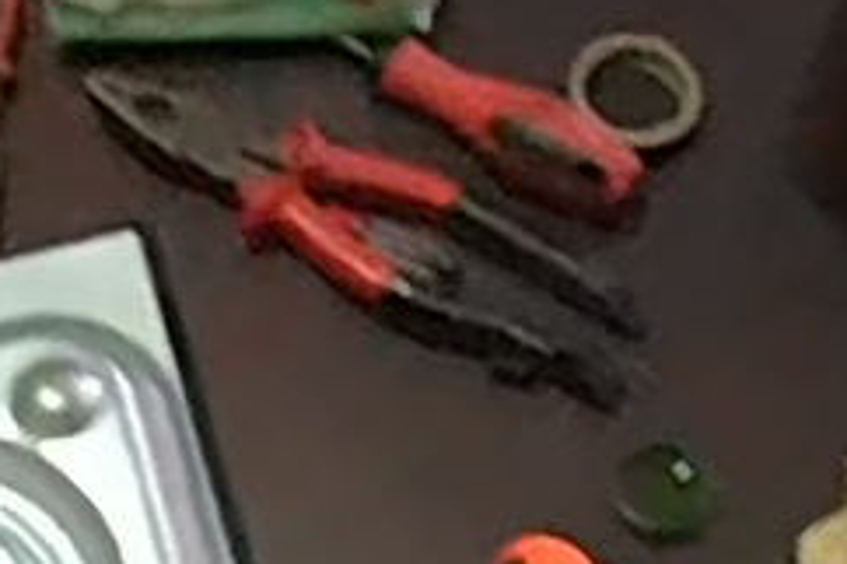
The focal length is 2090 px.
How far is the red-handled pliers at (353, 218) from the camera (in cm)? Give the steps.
Opposite edges: (86, 90), (606, 354)
True span parallel to the image plane ≈ 20.2 cm
Span in the image = √((606 - 86)² + (354 - 90)²) = 583 px
Distance = focal length · true span / span in the image = 2090 · 20.2 / 583 = 72.4 cm
